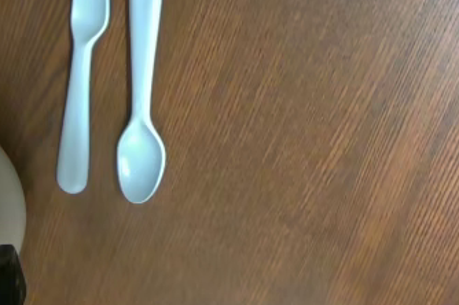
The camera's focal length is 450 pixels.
- For a straight-on approach to the fork at (x=90, y=17), what lateral and vertical repositioning does the gripper need first?
1: right by 10 centimeters / up by 0 centimeters
2: left by 10 centimeters / up by 0 centimeters
- 2
- How far must I push the gripper forward so the fingertips line up with the fork at (x=90, y=17)?
1: 14 centimeters
2: 22 centimeters
3: 54 centimeters
4: 34 centimeters
- 2
